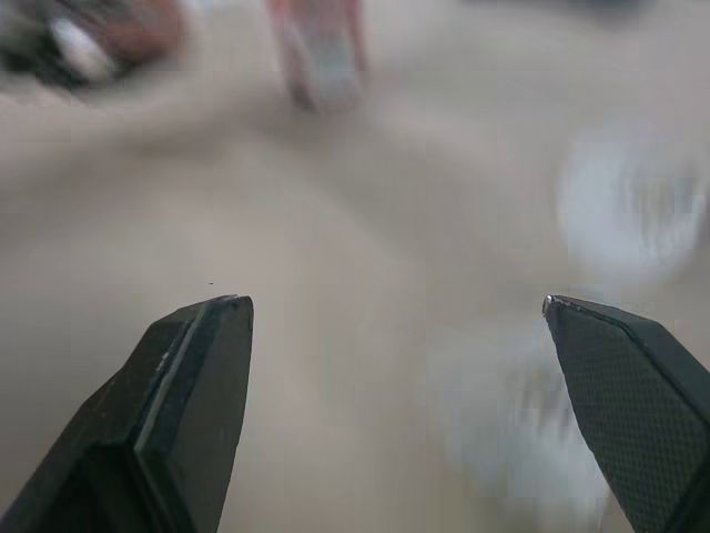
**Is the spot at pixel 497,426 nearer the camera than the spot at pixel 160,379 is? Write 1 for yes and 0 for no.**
0

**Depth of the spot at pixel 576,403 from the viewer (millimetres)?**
The camera sees the spot at pixel 576,403 at a depth of 90 millimetres.

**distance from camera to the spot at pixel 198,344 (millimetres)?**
The camera sees the spot at pixel 198,344 at a depth of 69 millimetres.

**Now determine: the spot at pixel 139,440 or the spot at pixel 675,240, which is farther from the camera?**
Between the spot at pixel 139,440 and the spot at pixel 675,240, the more distant from the lens is the spot at pixel 675,240.

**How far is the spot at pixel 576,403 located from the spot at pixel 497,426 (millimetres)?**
Measured in 3D, the distance from the spot at pixel 576,403 to the spot at pixel 497,426 is 77 millimetres.

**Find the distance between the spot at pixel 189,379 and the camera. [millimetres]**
The spot at pixel 189,379 is at a depth of 63 millimetres.

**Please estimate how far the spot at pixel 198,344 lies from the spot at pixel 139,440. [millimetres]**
As the crow flies, the spot at pixel 198,344 to the spot at pixel 139,440 is 18 millimetres.

